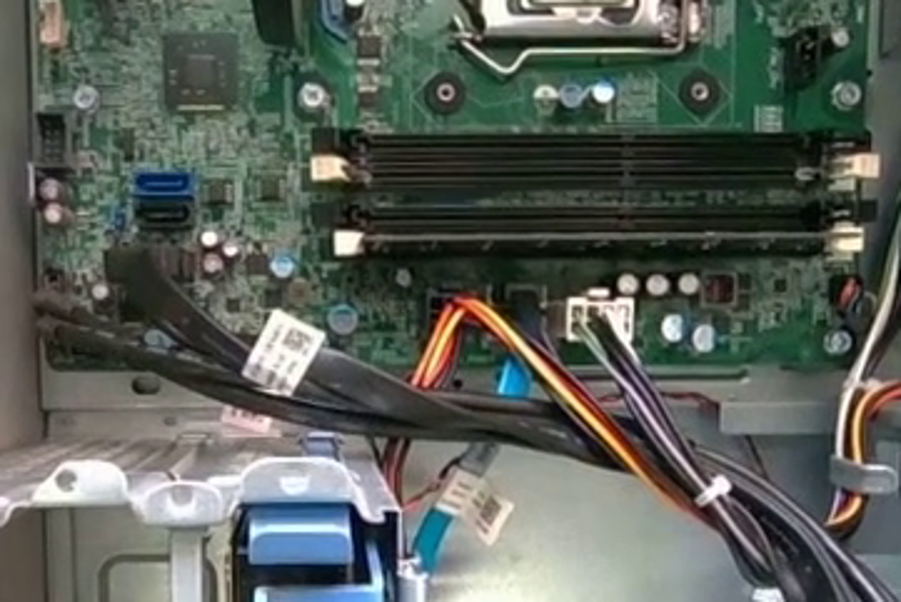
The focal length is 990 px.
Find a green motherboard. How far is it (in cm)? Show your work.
Pixel: (682, 176)
Endpoints: (36, 101), (862, 101)
Size in pixels = 862 − 36 = 826 px
True size ≈ 24.3 cm
Distance = focal length × true size / size in pixels = 990 × 24.3 / 826 = 29.1 cm
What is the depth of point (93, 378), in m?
0.305
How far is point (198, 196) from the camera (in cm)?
29.1
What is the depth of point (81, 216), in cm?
29.1
